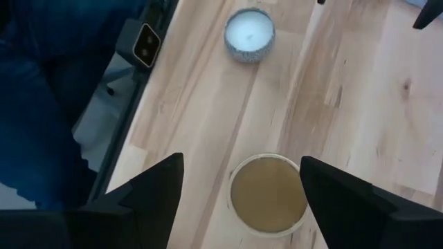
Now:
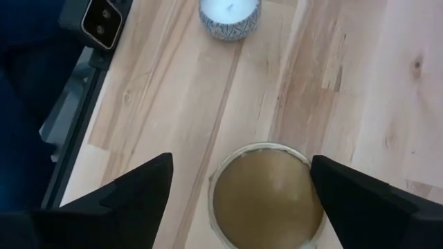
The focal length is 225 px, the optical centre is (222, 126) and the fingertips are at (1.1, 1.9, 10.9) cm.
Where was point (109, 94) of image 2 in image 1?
[147, 103]
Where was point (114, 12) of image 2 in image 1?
[155, 38]
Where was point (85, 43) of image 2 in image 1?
[132, 63]
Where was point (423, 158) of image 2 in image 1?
[408, 166]
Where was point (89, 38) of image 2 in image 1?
[137, 60]
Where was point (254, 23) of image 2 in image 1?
[269, 50]
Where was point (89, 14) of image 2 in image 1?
[139, 41]
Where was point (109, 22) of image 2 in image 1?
[151, 46]
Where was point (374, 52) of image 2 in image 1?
[369, 75]
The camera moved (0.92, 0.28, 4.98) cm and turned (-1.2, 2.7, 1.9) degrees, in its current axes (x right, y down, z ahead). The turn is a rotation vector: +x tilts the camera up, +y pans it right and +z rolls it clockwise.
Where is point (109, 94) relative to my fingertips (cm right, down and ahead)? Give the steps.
In image 1: (147, 103)
Lens distortion: small
Corrected for the turn = (147, 103) rotated by (1.2, -2.7, -1.9) degrees = (134, 101)
Disparity in x = 134 - 109 = 25 px
Pixels from centre = 134 - 222 = -88 px
Depth = (focal length · move right - pixels from centre · move ahead) / disparity = (225 · 0.92 - (-88) · 4.98) / 25 = (207 - (-438.24)) / 25 = 645.24 / 25 = 25.8 cm
Right of the camera ≈ -13.1 cm
Down from the camera ≈ -3.8 cm
Offset = (right, down, depth) - fingertips = (-13.1, -3.8, 25.8) - (1.1, 1.9, 10.9) = (-14.2, -5.7, 14.9) cm
Would the fingertips close on that exact spot? no
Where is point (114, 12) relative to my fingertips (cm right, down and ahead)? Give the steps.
In image 1: (155, 38)
Lens distortion: small
Corrected for the turn = (155, 38) rotated by (1.2, -2.7, -1.9) degrees = (140, 34)
Disparity in x = 140 - 114 = 26 px
Pixels from centre = 140 - 222 = -82 px
Depth = (focal length · move right - pixels from centre · move ahead) / disparity = (225 · 0.92 - (-82) · 4.98) / 26 = (207 - (-408.36)) / 26 = 615.36 / 26 = 23.7 cm
Right of the camera ≈ -11.6 cm
Down from the camera ≈ -12.2 cm
Offset = (right, down, depth) - fingertips = (-11.6, -12.2, 23.7) - (1.1, 1.9, 10.9) = (-12.7, -14.1, 12.8) cm
Would the fingertips close on that exact spot? no
